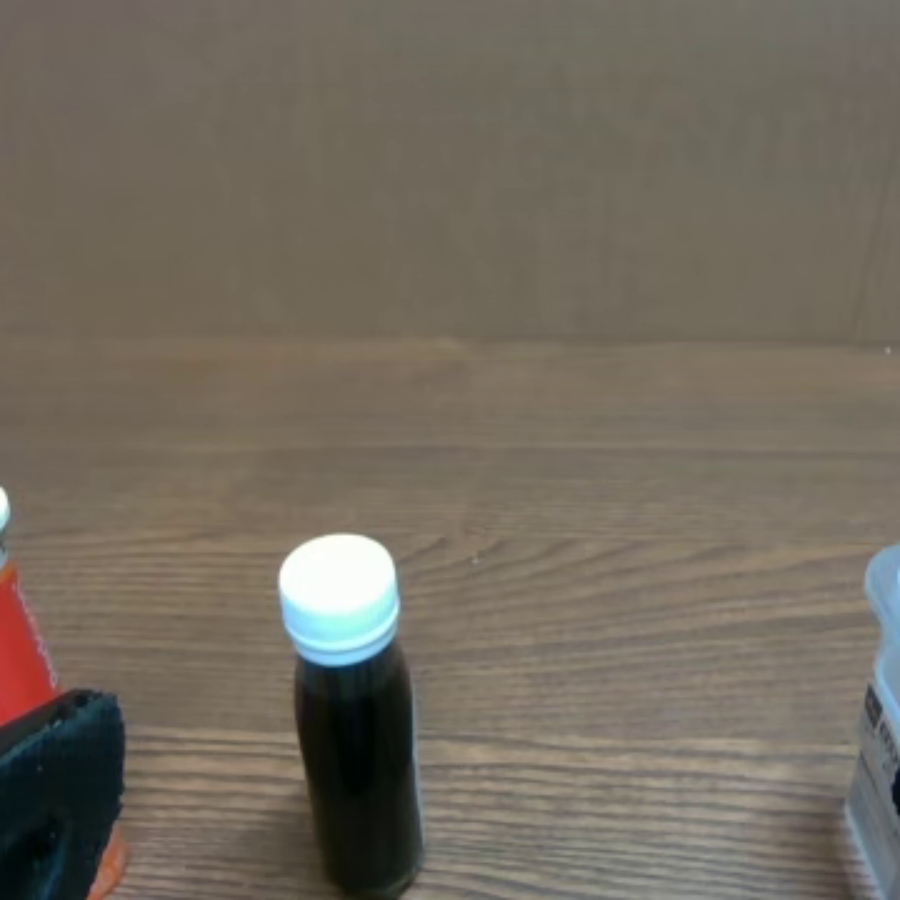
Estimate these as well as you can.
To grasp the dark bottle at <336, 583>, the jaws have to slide left.
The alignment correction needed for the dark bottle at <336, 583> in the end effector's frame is 4cm left and 5cm down.
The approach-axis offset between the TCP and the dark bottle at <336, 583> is 10cm.
